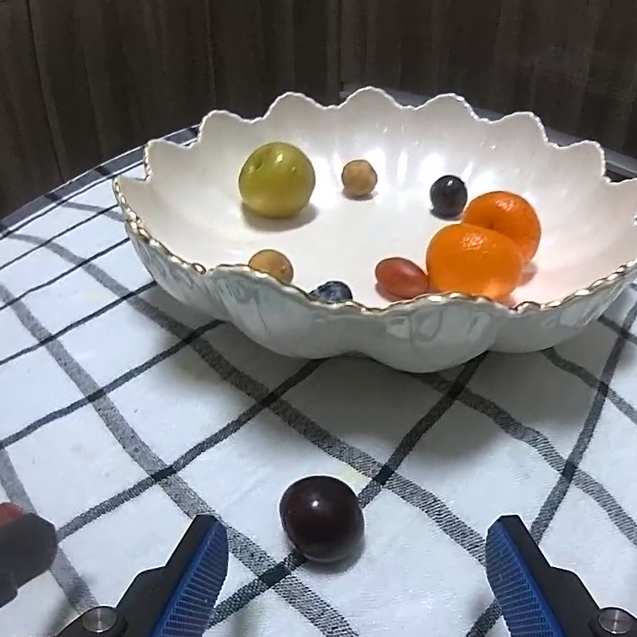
**After exchanging the positions of the dark round plum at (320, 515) and the green apple, would the camera see the green apple as the nearer of the two?**
Yes.

**If y coordinates were measured upward from the bottom edge of the photo, which of the green apple or the dark round plum would have the smaller y?**
The dark round plum.

**Which would a tape measure from the camera show a smaller reading for, the green apple or the dark round plum?**
The dark round plum.

**If the items were numbered upward starting from the bottom of the picture, which of the dark round plum or the green apple gets the larger number?**
The green apple.

